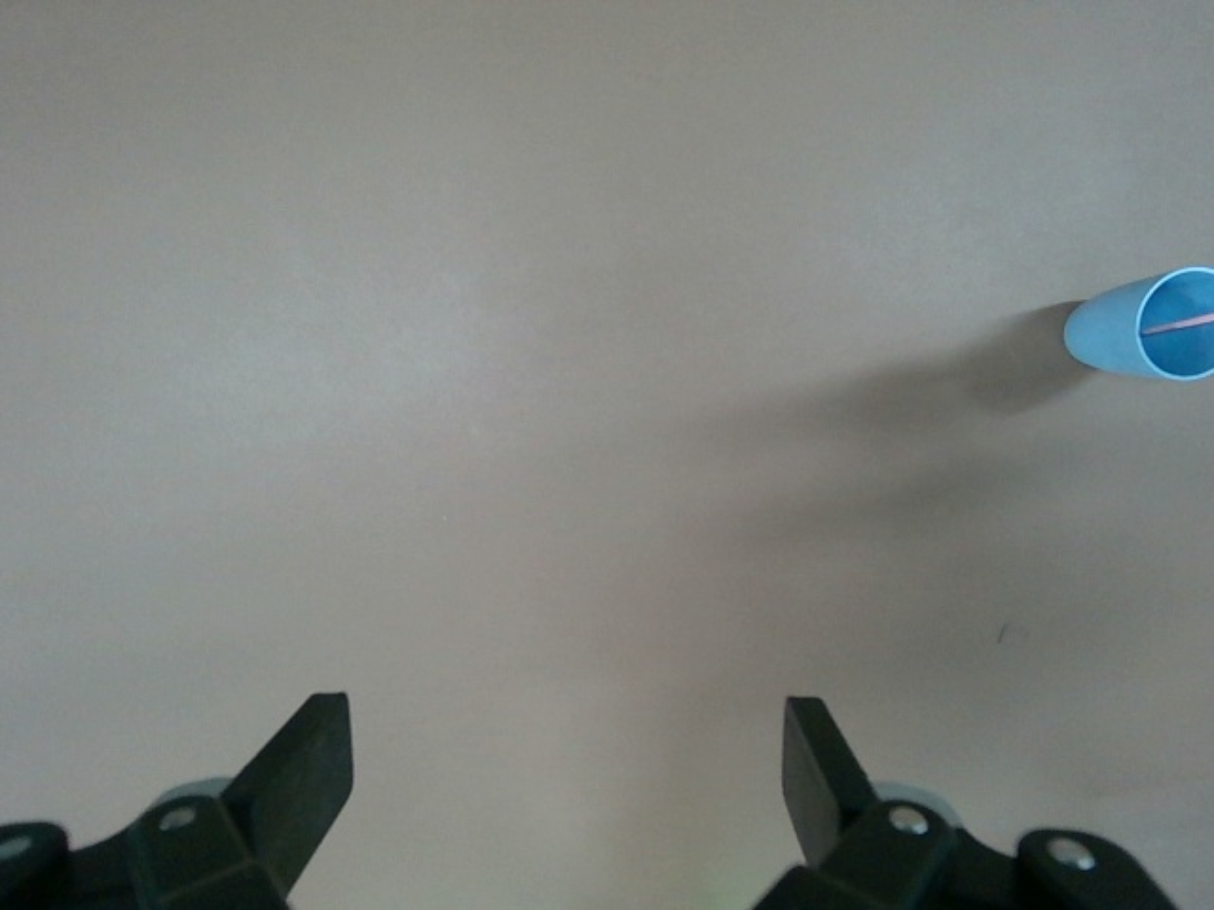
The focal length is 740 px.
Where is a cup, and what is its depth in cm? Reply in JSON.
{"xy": [1120, 332], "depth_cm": 53.3}
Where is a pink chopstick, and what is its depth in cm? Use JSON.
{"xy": [1180, 325], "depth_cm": 55.8}
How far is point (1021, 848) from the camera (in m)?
0.099
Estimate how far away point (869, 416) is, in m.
0.620
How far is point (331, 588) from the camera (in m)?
0.637
